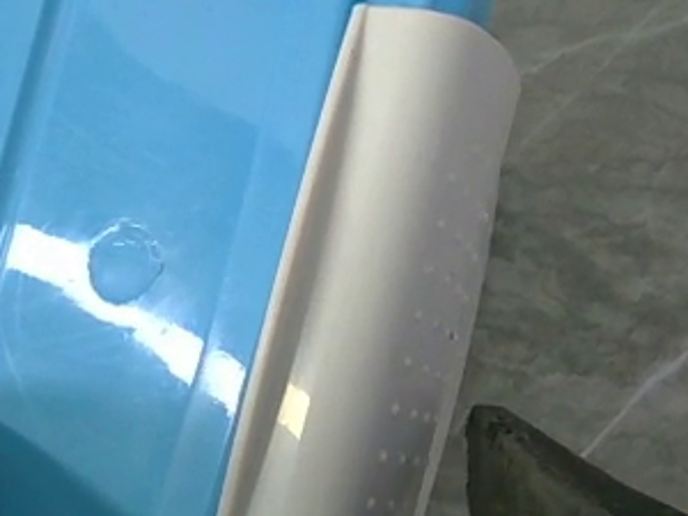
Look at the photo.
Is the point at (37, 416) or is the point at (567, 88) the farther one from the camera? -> point at (567, 88)
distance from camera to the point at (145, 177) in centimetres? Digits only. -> 13.8
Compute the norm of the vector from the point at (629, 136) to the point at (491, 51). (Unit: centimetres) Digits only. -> 18.5
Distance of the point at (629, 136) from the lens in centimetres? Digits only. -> 30.6
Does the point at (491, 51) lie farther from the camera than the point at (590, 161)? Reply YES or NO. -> NO.
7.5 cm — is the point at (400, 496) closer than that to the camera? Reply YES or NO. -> NO.
